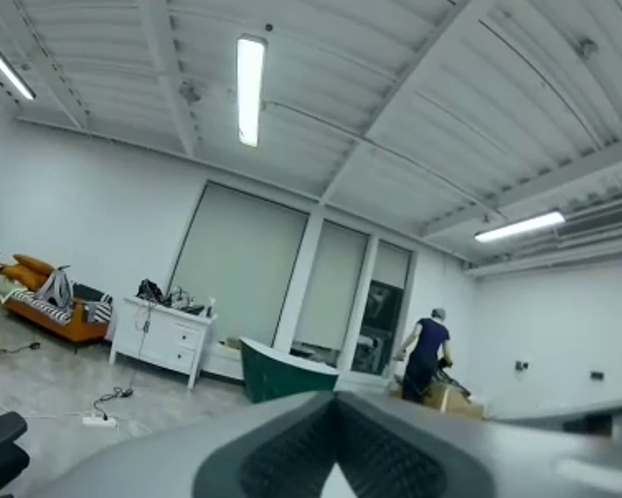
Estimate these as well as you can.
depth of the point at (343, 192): 10.8 ft.
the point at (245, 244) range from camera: 10.7 ft.
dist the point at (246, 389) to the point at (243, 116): 8.9 ft.
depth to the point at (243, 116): 6.3 ft.
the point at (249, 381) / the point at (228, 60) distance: 9.8 ft.
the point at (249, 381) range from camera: 7.7 ft.
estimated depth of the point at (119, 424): 3.9 ft.
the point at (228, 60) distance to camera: 5.6 ft.
